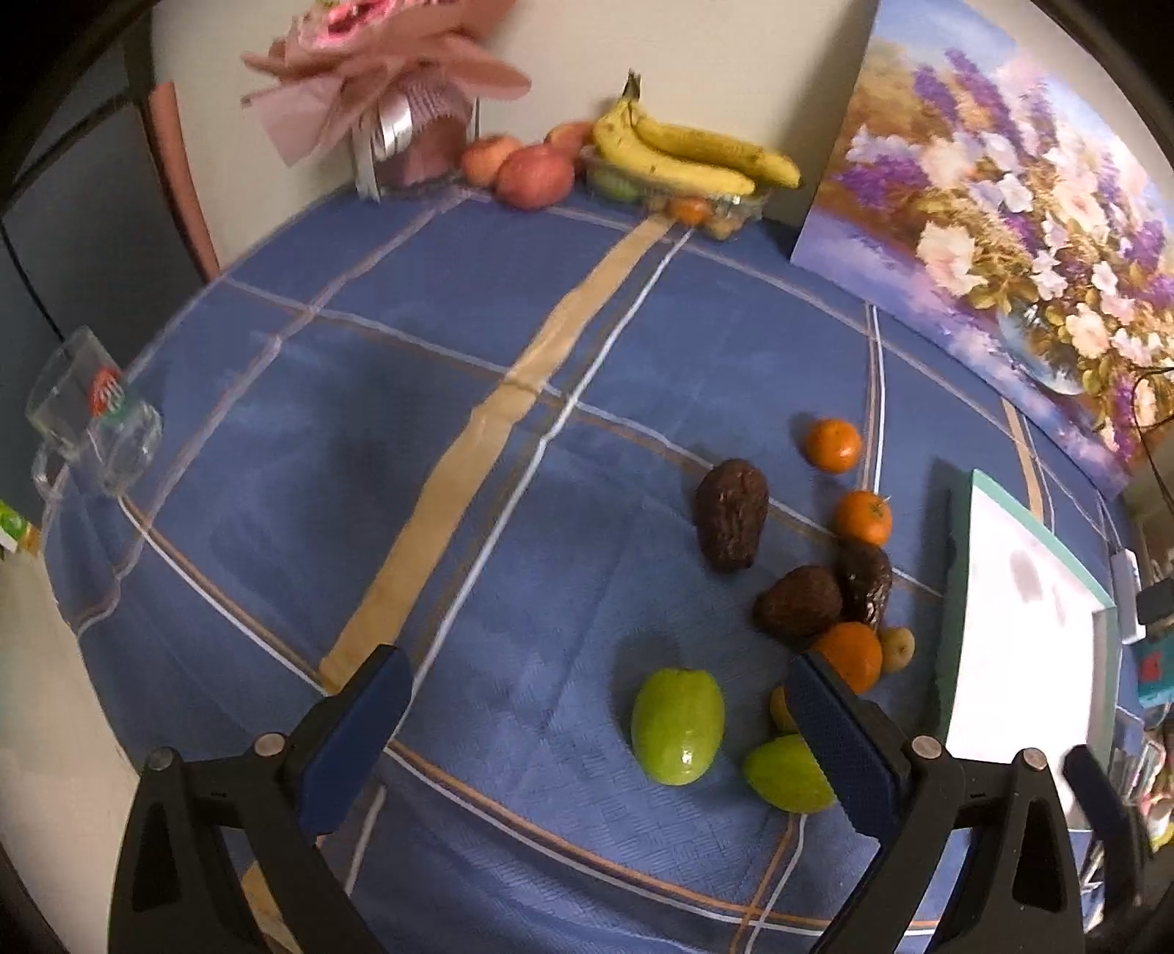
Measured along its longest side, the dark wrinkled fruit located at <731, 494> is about 0.05m.
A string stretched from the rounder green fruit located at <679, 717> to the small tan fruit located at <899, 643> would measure 0.13m.
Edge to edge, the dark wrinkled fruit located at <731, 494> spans 0.04m.
